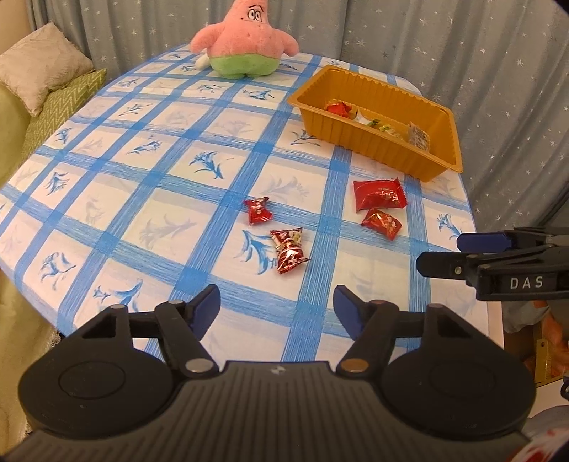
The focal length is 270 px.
Operator: From the camera's point of view, which is nearer: pixel (478, 197) or pixel (202, 113)?
Robot: pixel (202, 113)
Operator: Say whether pixel (306, 127) is located less than 60 centimeters from the camera that shot this.
Robot: yep
Operator: please estimate depth for pixel (193, 285)
Measure in centimeters. Digits only.
Robot: 24.7
Operator: what is distance of pixel (123, 166) to the camera
Measure in centimeters. Digits only.
Robot: 34.2
Operator: Compare the depth of pixel (282, 157) and pixel (177, 55). Which is farther?
Robot: pixel (177, 55)
